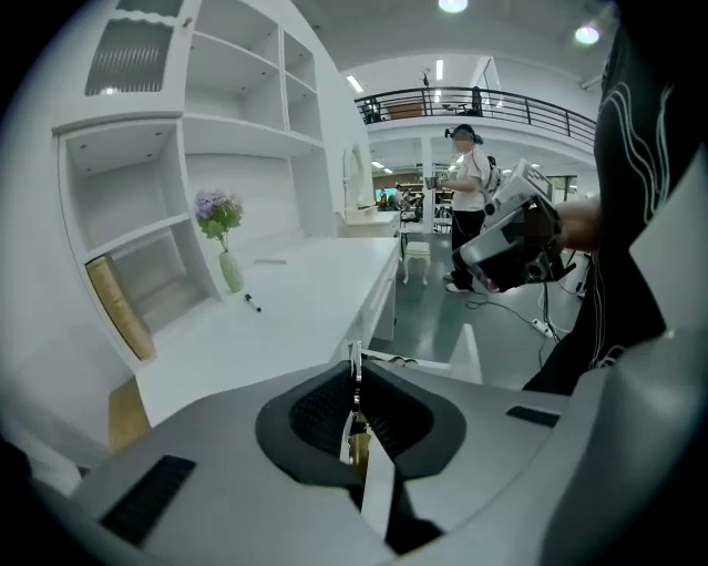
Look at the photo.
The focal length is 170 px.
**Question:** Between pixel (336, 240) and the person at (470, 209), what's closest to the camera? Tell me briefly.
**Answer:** Pixel (336, 240) is nearer the lens.

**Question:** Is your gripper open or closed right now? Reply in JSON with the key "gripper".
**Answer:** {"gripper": "closed"}

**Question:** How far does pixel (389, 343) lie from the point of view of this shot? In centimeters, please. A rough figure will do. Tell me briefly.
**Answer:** Depth: 123 cm.

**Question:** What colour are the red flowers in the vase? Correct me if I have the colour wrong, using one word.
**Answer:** Purple

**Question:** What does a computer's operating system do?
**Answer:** It manages the computer's hardware and lets other programs run on it.

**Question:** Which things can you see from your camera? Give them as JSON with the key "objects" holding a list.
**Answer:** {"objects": ["white desk", "shelves", "vase", "flowers", "pen", "book", "white stool", "people", "balcony railing", "ceiling lights", "cables", "gripper"]}

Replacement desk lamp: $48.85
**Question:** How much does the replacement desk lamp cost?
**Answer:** It costs $48.85.

